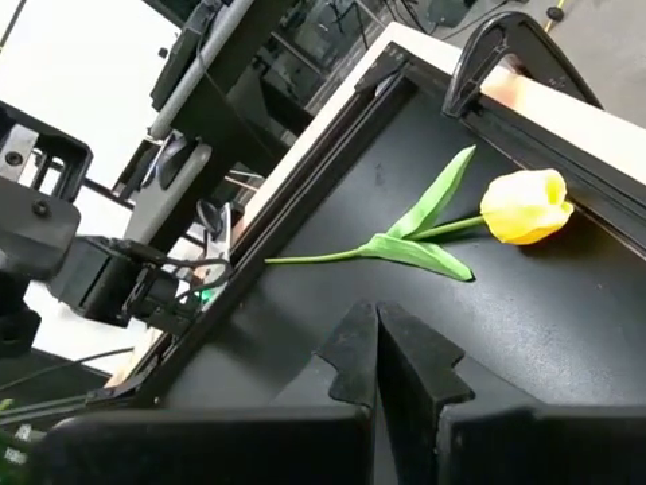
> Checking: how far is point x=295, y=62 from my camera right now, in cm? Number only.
321
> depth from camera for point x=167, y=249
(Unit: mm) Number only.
862
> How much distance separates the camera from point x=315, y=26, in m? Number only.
3.12
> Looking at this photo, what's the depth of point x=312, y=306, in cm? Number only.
36
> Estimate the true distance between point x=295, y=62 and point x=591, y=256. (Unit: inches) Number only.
131
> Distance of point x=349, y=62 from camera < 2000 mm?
no
